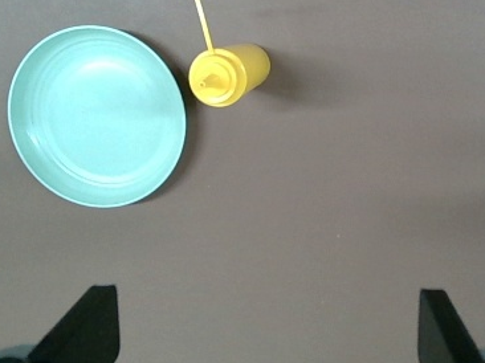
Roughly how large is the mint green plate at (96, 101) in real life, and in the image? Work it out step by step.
Real span ≈ 19.8 cm
Edges: (55, 33), (138, 199)
Apparent span = √((138 - 55)² + (199 - 33)²) = 186 px
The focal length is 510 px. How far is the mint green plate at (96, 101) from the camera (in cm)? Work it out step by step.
Distance from the camera = focal length · real span / apparent span = 510 · 19.8 / 186 = 54.3 cm
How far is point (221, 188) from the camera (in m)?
0.577
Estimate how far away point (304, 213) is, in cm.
57.5
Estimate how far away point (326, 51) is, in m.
0.544
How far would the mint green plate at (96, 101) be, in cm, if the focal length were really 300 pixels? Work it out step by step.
Distance from the camera = focal length · real span / apparent span = 300 · 19.8 / 186 = 31.9 cm
